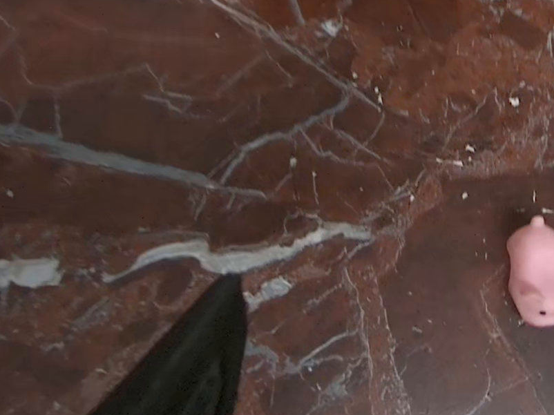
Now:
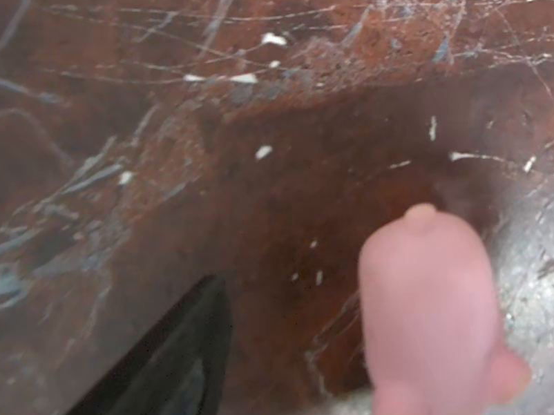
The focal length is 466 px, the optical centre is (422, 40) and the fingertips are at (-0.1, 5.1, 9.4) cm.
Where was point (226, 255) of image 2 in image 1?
[448, 239]
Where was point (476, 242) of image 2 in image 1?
out of view
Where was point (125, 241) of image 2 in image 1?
[410, 225]
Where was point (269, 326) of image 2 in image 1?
[465, 275]
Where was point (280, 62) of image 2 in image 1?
[472, 158]
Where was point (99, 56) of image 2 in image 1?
[405, 146]
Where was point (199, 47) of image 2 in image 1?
[441, 148]
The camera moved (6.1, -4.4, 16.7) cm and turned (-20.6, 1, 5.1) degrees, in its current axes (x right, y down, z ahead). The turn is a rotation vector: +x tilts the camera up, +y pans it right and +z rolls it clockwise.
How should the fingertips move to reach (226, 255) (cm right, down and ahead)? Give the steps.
Match in image 1: (448, 239)
Lens distortion: small
Corrected for the turn = (448, 239) rotated by (20.6, -1, -5.1) degrees = (447, 58)
Parallax in x = 447 - 226 = 221 px
Pixels from centre = 447 - 422 = 25 px
Depth = (focal length · move right - pixels from centre · move ahead) / parallax = (466 · 6.1 - 25 · 16.7) / 221 = (2842.6 - 417.5) / 221 = 2425.1 / 221 = 11.0 cm
Right of the camera ≈ -4.6 cm
Down from the camera ≈ 4.7 cm
From the fingertips = (right, down, depth) - fingertips = (-4.6, 4.7, 11.0) - (-0.1, 5.1, 9.4) = (-4.5, -0.4, 1.6) cm
If I closed now, would that point be between the fingertips? no
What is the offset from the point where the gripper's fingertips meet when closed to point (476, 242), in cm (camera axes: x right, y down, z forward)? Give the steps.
Match in image 1: out of view, so can't triangulate
Estimated depth ≈ 10.5 cm
Right of the camera ≈ 1.2 cm
Down from the camera ≈ 4.3 cm
From the fingertips = (right, down, depth) - fingertips = (1.2, 4.3, 10.5) - (-0.1, 5.1, 9.4) = (1.3, -0.8, 1.1) cm
If I closed now, would that point be between the fingertips? maybe
